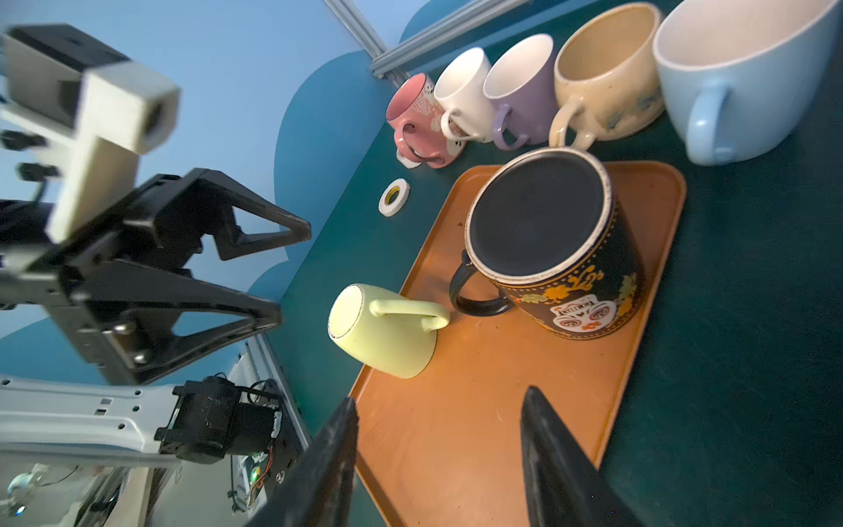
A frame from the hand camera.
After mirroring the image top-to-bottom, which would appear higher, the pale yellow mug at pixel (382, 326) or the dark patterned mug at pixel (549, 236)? the pale yellow mug
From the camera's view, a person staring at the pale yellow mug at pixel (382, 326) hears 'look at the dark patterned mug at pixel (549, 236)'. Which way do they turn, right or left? right
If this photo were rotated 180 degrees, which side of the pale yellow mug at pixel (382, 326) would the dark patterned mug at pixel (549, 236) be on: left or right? left
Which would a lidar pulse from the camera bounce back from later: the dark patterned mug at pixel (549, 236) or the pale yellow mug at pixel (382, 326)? the pale yellow mug
